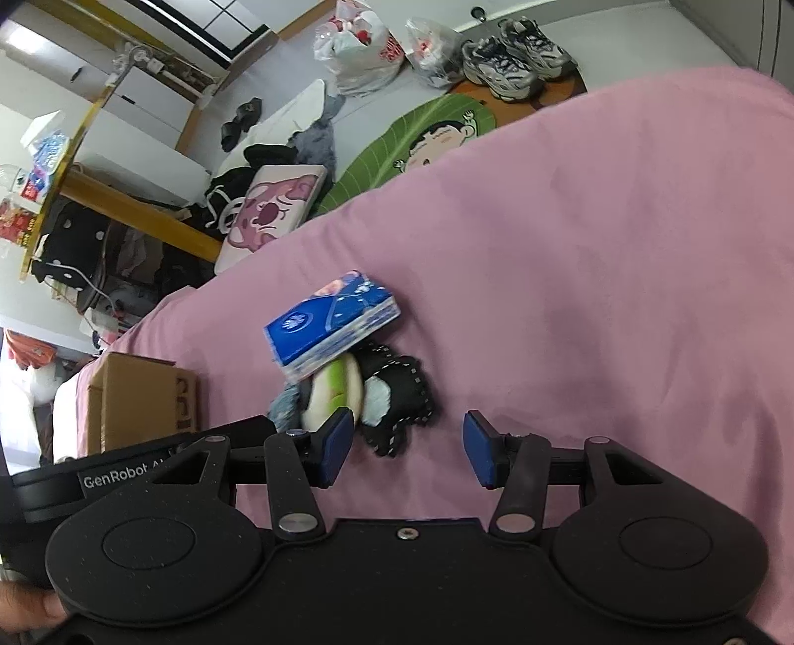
Taking its longest dimension, the blue tissue pack seen at (321, 328) measures about 0.07 m.
From where the picture was taken, the cardboard box seen at (139, 399) is about 0.25 m away.
From the viewpoint of this photo, the pink bedcover seen at (591, 269) is 0.15 m away.
The estimated depth of the blue tissue pack seen at (321, 328) from the camera is 0.19 m.
